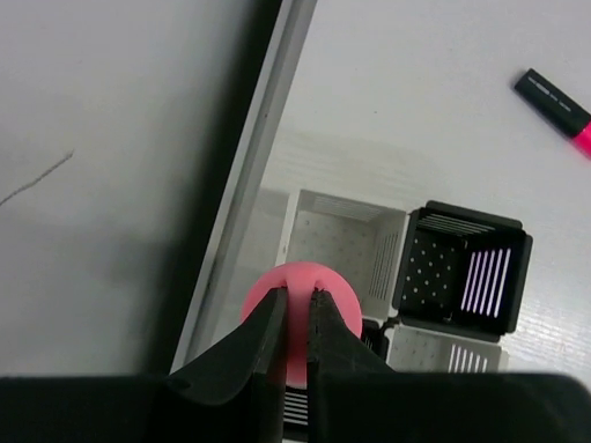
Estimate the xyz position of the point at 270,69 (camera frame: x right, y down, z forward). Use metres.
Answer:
(-0.025, -0.153, 0.469)

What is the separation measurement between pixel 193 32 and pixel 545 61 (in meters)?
0.329

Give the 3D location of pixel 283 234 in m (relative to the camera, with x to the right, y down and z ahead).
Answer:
(-0.007, 0.009, 0.300)

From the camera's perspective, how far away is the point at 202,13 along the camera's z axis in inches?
16.74

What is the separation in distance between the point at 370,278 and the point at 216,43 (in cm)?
29.5

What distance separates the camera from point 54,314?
0.311 m

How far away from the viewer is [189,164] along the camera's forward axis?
1.671ft

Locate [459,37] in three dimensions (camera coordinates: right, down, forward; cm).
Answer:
(15.5, -17.3, 42.6)

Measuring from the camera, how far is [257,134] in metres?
0.449

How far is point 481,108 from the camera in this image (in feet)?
1.375

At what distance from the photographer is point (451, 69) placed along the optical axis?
1.388ft

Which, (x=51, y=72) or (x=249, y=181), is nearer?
(x=51, y=72)

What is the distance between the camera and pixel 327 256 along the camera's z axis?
40.0 cm

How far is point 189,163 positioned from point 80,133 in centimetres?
22.5

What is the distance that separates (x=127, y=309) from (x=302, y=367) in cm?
34.5

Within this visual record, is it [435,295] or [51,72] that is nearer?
[51,72]

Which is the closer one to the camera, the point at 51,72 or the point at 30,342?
the point at 51,72

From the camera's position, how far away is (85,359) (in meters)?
0.379

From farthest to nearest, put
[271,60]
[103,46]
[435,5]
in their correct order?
[271,60], [435,5], [103,46]

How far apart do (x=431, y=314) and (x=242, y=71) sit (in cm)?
38.1

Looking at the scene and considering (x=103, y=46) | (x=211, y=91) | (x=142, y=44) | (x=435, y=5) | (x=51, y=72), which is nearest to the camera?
(x=51, y=72)

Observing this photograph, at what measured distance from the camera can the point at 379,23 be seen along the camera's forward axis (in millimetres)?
428

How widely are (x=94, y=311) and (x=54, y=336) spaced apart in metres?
0.053
